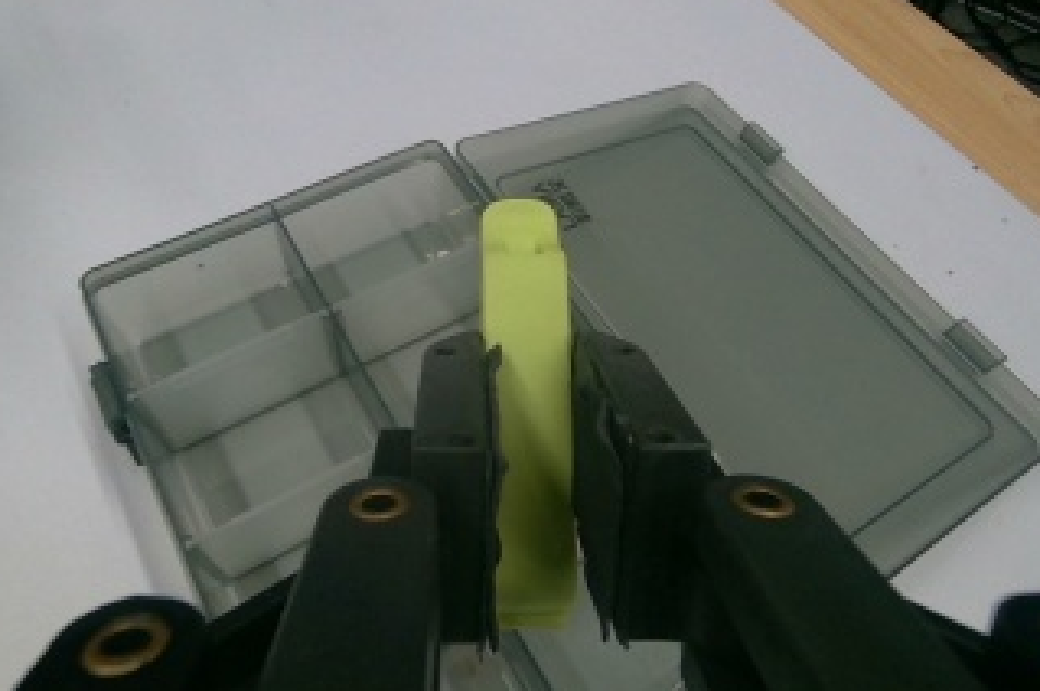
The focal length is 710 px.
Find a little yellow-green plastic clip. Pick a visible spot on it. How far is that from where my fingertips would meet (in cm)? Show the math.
Where the fingertips would meet: at (521, 386), depth ≈ 11.2 cm
Little yellow-green plastic clip: at (526, 324), depth ≈ 9.2 cm
Ahead = object depth - fingertip depth = 9.2 - 11.2 = -2.0 cm
Right of the fingertips ≈ -0.1 cm
Down from the fingertips ≈ -0.9 cm
Distance = sqrt(ahead^2 + right^2 + down^2) = sqrt((-2.0)^2 + (-0.1)^2 + (-0.9)^2) = 2.2 cm
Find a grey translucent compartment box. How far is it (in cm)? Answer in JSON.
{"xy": [894, 405], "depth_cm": 24.9}
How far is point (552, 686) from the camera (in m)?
0.20
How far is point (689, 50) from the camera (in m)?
0.35
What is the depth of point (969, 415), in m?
0.25
